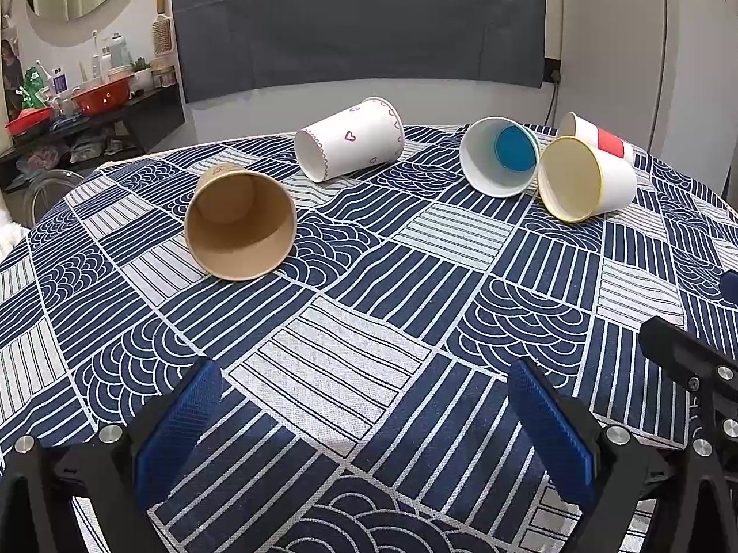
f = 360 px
Question: Discarding the one that sits lower in the picture, which of the yellow-rimmed white cup at <583, 180> or the grey-covered screen is kept?
a) the yellow-rimmed white cup
b) the grey-covered screen
Answer: b)

Question: Was the camera aimed too far left to have the yellow-rimmed white cup at <583, 180> centred?
a) yes
b) no
Answer: a)

Question: When the grey-covered screen and the brown cup at <240, 229> are slid together sideways, which edge of the brown cup at <240, 229> makes contact, right or left?
a) left
b) right
Answer: b)

Question: If the image is read out row by row starting from the top, is the grey-covered screen reached after the brown cup at <240, 229>?
a) no
b) yes
Answer: a)

Question: Working up from the photo's lower edge, would the white heart-print cup at <349, 146> be met sooner than the brown cup at <240, 229>?
a) yes
b) no
Answer: b)

